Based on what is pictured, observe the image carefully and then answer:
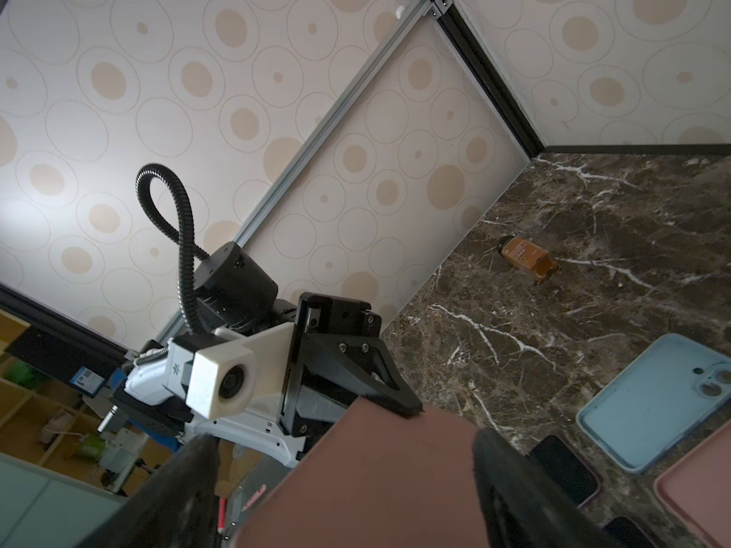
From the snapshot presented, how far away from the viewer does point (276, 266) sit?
0.753 m

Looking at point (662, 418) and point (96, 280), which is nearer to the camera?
point (662, 418)

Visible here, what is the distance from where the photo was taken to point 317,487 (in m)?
0.107

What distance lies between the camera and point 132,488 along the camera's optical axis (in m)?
2.407

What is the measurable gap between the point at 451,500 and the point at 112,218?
2.605ft

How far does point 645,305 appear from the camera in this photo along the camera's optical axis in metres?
0.428

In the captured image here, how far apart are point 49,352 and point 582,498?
44.70 inches

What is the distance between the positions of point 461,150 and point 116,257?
847 millimetres

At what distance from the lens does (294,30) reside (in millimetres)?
613

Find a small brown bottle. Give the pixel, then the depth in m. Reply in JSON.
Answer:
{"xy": [527, 256], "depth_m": 0.560}

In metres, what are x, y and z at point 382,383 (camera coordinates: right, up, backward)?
(0.010, -0.063, -0.191)

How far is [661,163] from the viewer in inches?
20.71

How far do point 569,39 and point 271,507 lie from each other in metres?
0.732

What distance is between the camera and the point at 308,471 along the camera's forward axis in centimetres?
11.2

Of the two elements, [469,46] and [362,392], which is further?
[469,46]

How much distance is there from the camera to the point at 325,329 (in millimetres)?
237

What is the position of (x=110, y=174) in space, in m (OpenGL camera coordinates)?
(-0.531, 0.194, -0.601)

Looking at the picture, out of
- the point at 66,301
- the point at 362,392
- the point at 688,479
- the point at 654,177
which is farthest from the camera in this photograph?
the point at 66,301
